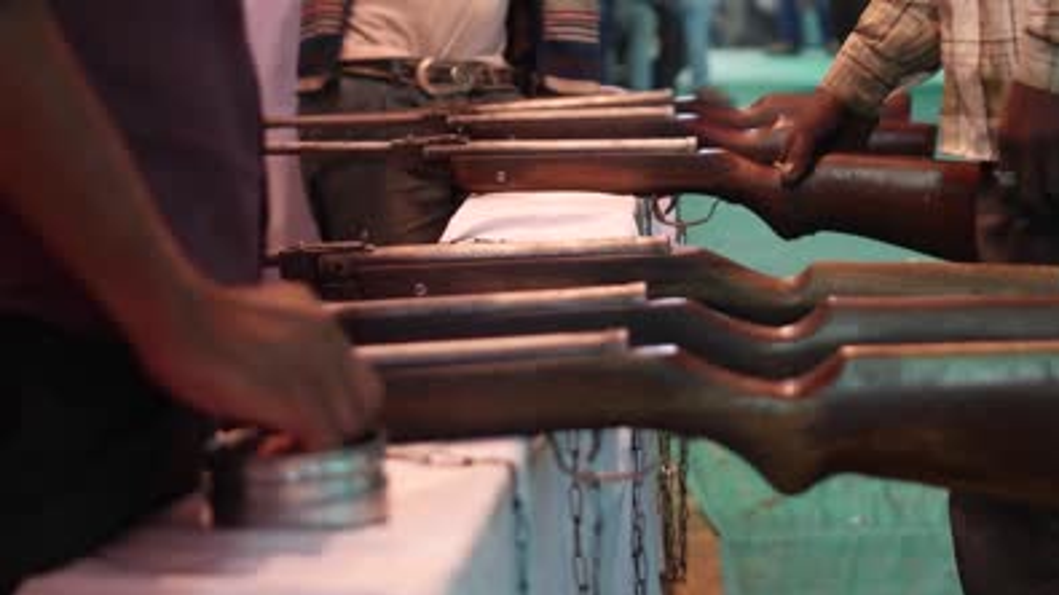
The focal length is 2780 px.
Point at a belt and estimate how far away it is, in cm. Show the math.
Pixel: (435, 73)
Edges: (341, 68), (513, 81)
Size in the image = √((513 − 341)² + (81 − 68)²) = 172 px
Actual size ≈ 24.4 cm
Depth = focal length × actual size ÷ size in the image = 2780 × 24.4 ÷ 172 = 394.4 cm
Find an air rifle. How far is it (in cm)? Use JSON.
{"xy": [840, 414], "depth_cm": 212.8}
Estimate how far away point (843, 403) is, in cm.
212.6
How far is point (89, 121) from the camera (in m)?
1.880
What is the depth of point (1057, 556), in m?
2.909
